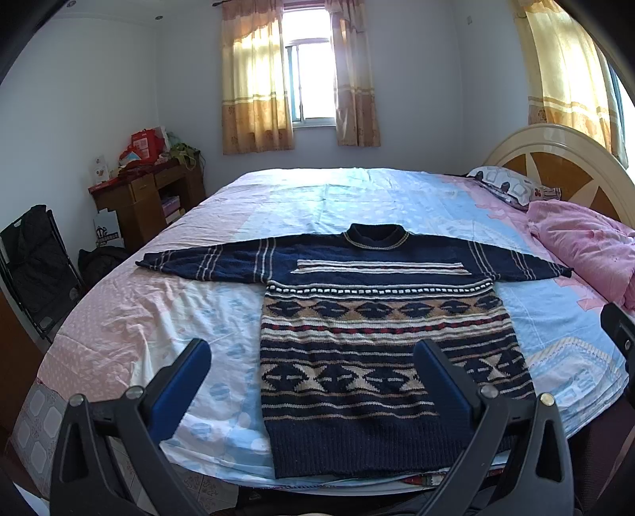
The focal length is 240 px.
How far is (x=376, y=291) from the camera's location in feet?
1.430

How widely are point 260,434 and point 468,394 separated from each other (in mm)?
263

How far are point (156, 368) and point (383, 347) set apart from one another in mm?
352

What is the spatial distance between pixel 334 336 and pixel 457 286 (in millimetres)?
272

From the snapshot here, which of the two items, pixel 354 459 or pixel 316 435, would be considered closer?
pixel 354 459

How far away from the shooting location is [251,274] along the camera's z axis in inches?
19.71

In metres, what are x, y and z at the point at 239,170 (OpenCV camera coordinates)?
(-0.739, -1.071, 2.330)

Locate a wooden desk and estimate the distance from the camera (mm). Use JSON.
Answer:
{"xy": [147, 199], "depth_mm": 1585}

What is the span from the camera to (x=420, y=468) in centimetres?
18.1

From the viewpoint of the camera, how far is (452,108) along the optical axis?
1761 mm

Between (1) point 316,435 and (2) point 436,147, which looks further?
(2) point 436,147

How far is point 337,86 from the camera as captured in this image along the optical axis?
1.747 meters

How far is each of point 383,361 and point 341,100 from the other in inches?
89.62

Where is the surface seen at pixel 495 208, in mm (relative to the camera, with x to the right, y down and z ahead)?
(839, -294, 845)

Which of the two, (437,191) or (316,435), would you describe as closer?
(316,435)

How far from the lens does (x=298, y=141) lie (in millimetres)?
2142

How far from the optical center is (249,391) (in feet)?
0.979

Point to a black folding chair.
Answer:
(36, 262)

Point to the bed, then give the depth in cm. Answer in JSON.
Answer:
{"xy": [159, 310], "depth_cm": 41.2}

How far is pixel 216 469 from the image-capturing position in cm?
19.5

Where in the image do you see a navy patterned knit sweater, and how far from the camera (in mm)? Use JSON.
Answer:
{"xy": [377, 318], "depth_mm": 382}
